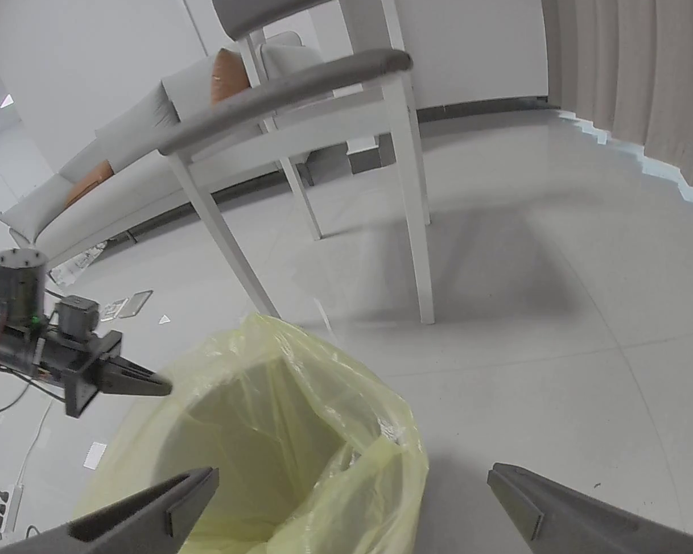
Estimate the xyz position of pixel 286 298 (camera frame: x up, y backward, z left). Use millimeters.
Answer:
(-53, -730, 151)

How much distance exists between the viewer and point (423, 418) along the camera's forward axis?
0.404m

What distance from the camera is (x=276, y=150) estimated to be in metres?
0.387

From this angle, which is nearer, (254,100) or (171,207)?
(254,100)

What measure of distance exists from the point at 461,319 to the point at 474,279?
119 mm

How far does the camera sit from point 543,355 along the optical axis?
420mm

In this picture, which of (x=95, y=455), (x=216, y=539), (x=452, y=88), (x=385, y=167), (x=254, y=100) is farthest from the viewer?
(x=452, y=88)

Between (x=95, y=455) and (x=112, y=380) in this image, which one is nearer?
(x=112, y=380)

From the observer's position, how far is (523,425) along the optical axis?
0.346m

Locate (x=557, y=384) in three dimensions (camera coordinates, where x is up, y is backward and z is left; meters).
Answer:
(-0.155, -0.374, -0.330)

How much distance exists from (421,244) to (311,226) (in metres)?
0.516

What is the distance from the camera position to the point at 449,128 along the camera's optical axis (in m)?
1.543

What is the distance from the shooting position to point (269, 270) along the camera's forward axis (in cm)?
86.0

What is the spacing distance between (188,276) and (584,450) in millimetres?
1187

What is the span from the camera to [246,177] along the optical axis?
4.198 ft

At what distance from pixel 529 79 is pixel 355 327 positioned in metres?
1.915

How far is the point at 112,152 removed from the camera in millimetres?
1686

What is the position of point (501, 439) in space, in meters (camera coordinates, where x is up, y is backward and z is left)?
(-0.221, -0.341, -0.220)

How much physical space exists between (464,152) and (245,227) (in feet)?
3.201

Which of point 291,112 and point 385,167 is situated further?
point 385,167

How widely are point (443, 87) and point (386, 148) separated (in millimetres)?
651

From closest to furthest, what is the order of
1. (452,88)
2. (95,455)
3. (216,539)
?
(216,539) < (95,455) < (452,88)

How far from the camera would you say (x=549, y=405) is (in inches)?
13.97
